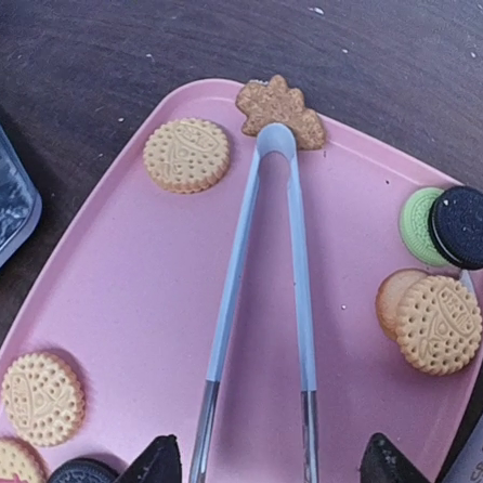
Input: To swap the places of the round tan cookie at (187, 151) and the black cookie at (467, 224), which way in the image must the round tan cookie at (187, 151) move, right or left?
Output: right
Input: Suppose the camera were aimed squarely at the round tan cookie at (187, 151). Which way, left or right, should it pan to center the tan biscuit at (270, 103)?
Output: right
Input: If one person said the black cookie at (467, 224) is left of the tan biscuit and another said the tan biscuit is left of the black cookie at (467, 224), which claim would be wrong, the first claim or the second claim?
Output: the first claim
